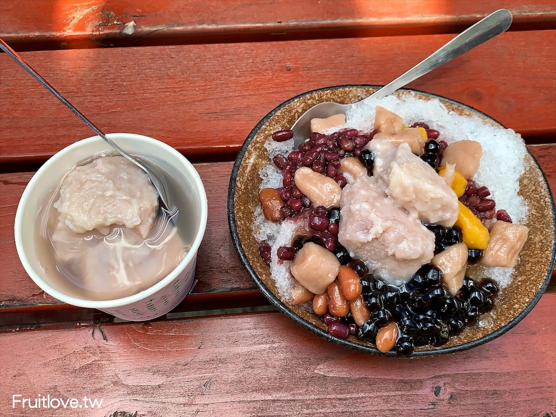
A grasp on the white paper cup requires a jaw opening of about 4.1 in.
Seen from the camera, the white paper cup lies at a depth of 11.7 in.
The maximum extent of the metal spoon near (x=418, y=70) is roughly 6.6 in.
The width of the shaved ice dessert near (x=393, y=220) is 6.8 in.
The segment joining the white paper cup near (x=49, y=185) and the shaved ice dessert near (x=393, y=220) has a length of 7.9 in.
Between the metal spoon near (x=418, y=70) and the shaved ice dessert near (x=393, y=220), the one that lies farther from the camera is the metal spoon.
